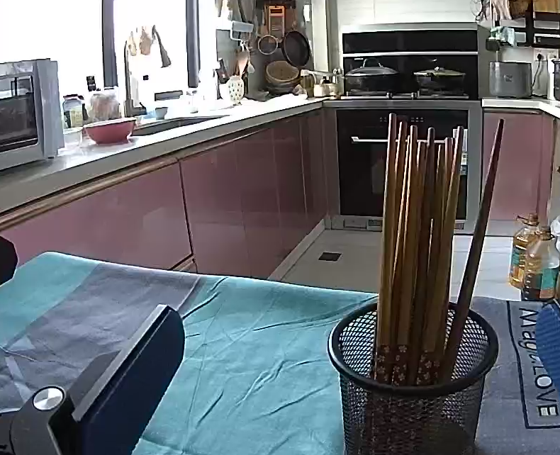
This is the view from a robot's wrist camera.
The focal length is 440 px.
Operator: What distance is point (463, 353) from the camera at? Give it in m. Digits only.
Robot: 0.22
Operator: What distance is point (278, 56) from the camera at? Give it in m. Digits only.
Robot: 2.70
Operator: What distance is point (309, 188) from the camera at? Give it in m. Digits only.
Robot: 2.33
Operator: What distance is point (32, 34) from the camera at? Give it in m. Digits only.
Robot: 1.31
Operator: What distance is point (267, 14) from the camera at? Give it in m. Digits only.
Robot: 2.59
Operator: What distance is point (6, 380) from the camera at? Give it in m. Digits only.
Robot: 0.32
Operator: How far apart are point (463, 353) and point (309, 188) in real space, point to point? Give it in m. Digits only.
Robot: 2.14
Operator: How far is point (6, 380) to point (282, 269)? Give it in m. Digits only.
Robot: 1.76
